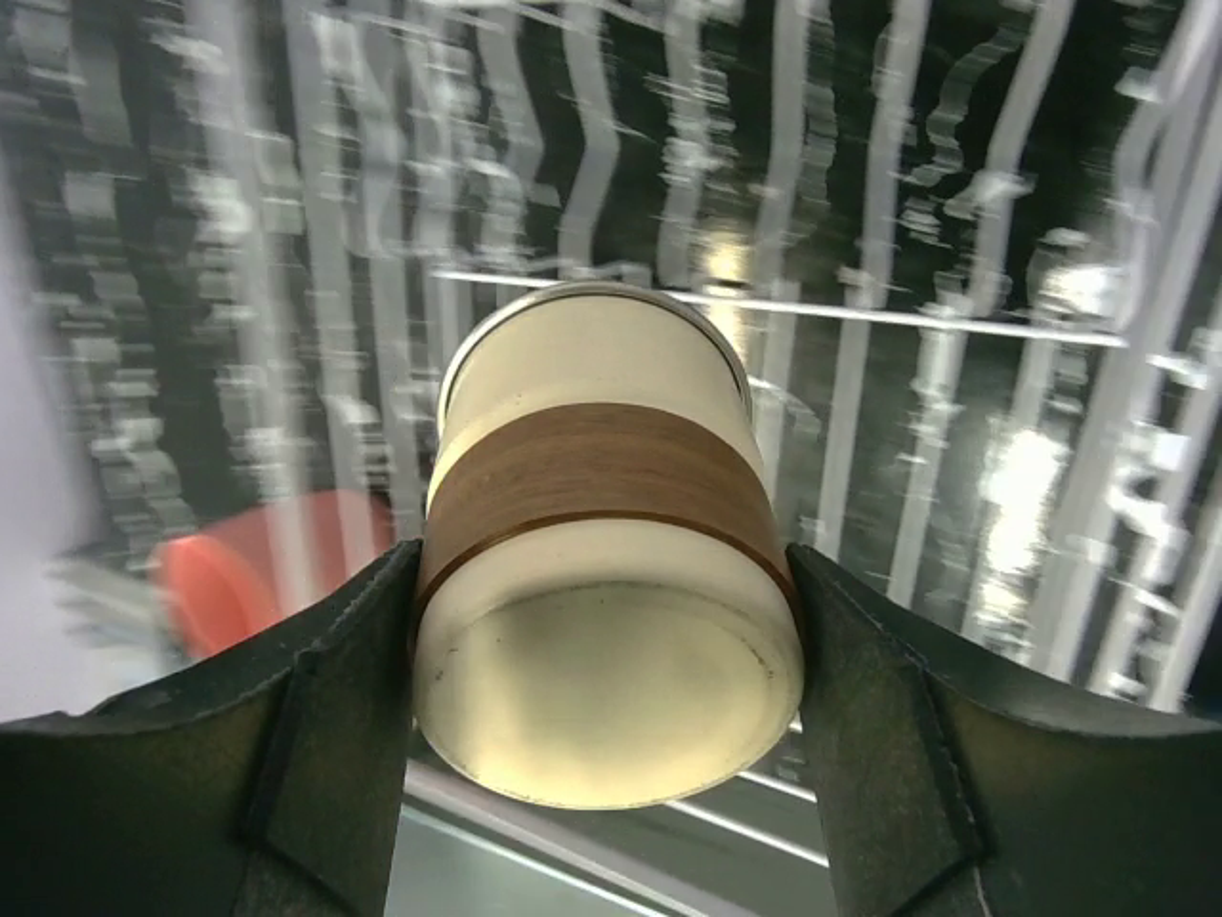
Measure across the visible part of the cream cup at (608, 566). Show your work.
Actual span ≈ 10.5 cm
Edge pixels: (608, 283), (608, 809)
Apparent span = 809 - 283 = 526 px
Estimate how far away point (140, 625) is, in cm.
62.5
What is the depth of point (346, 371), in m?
0.42
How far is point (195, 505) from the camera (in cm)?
53.2
